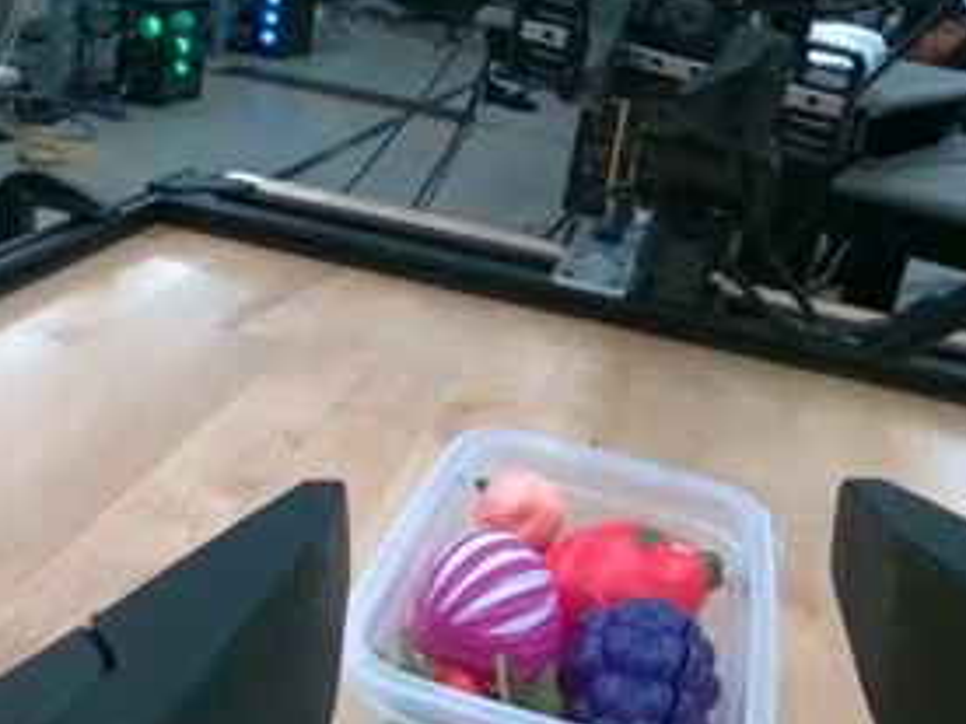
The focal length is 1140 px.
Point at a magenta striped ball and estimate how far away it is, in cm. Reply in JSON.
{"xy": [484, 610], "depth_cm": 34.9}
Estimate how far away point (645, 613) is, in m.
0.354
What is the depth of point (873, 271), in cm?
113.3
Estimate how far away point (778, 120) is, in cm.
57.8
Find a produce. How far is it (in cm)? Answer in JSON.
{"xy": [642, 687], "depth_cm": 33.9}
